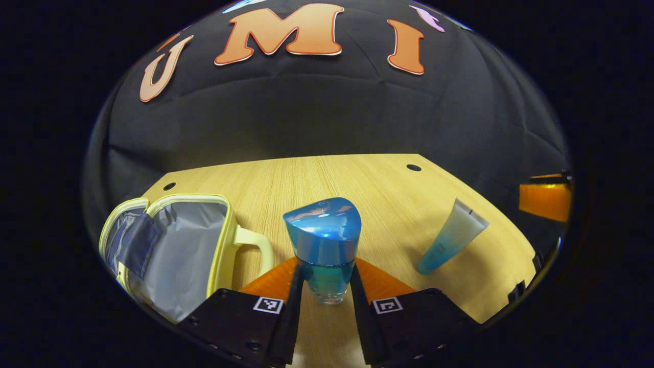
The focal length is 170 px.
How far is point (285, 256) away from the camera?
0.754ft

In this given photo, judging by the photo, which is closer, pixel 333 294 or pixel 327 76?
pixel 333 294

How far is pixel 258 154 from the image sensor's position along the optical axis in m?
0.538

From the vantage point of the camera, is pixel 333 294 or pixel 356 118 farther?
pixel 356 118

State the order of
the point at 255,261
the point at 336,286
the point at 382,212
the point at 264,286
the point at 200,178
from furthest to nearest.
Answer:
the point at 200,178
the point at 382,212
the point at 255,261
the point at 336,286
the point at 264,286

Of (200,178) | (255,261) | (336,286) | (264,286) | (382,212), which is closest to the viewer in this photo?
(264,286)

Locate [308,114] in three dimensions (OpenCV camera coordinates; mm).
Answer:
(-54, -265, 478)

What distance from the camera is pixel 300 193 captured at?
0.388 metres

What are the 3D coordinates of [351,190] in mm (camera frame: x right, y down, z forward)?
(63, 10, 400)

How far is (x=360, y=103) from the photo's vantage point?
1.566ft

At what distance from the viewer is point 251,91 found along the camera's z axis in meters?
0.385

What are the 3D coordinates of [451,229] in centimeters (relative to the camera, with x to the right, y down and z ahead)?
(14.8, 5.6, 14.5)

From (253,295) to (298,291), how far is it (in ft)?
0.099

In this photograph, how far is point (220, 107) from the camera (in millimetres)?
385

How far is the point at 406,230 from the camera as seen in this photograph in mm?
277

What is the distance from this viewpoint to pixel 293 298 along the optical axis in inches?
2.88

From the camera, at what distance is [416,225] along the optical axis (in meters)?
0.289

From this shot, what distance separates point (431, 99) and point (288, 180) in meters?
0.673

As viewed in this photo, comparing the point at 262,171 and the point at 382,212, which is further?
the point at 262,171

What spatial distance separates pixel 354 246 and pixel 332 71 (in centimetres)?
54.5

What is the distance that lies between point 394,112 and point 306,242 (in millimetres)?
609

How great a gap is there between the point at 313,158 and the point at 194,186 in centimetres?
43.9

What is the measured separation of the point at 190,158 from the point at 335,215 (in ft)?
2.228
